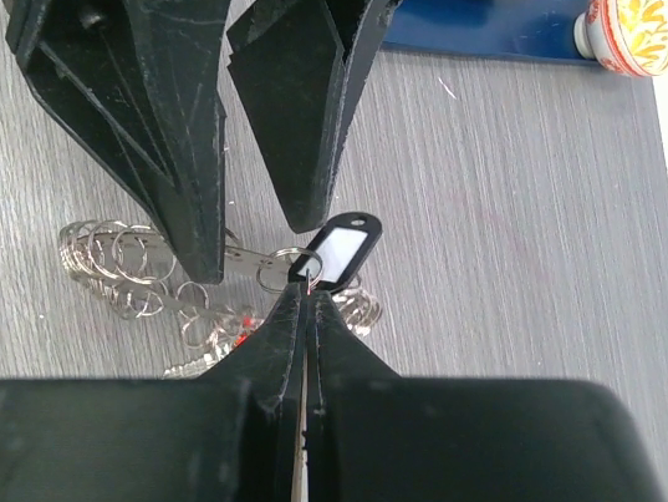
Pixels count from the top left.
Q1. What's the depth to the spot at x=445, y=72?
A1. It's about 40.1 centimeters away.

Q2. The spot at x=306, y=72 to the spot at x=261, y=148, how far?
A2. Straight line: 3.9 centimeters.

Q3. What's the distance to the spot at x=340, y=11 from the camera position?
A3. 12.8 centimeters from the camera.

